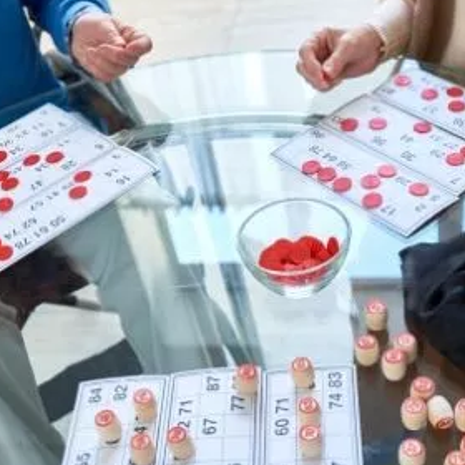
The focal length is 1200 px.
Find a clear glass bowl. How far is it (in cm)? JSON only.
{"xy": [291, 233], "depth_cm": 122.4}
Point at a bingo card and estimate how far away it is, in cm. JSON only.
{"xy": [25, 183], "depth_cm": 123.4}
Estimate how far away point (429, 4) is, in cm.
138.4
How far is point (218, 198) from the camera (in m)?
1.304
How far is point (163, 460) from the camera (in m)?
1.010
